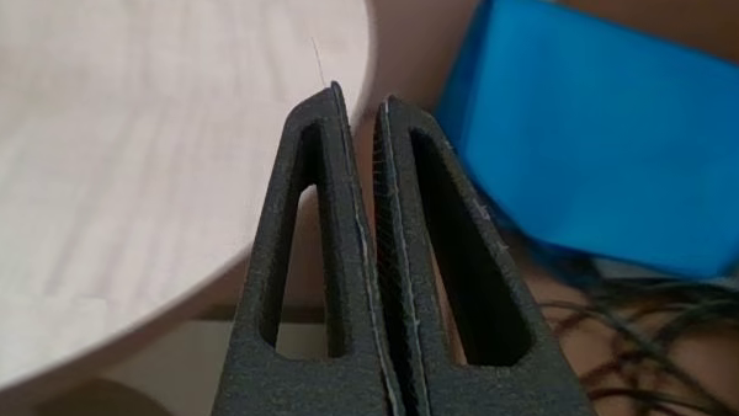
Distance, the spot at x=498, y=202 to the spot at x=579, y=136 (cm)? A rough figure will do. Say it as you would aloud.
Eleven centimetres.
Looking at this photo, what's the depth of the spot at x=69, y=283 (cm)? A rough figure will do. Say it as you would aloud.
Thirty-two centimetres.
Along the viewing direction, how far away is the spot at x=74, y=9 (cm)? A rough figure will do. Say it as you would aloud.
Forty-five centimetres.
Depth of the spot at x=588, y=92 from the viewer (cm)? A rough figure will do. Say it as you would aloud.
Seventy-nine centimetres.
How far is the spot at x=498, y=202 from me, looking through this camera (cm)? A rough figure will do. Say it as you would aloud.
Seventy-four centimetres.
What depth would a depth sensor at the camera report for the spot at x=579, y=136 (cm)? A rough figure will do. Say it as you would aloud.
Seventy-seven centimetres.
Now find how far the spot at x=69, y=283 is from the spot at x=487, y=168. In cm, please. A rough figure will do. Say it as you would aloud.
Forty-eight centimetres.
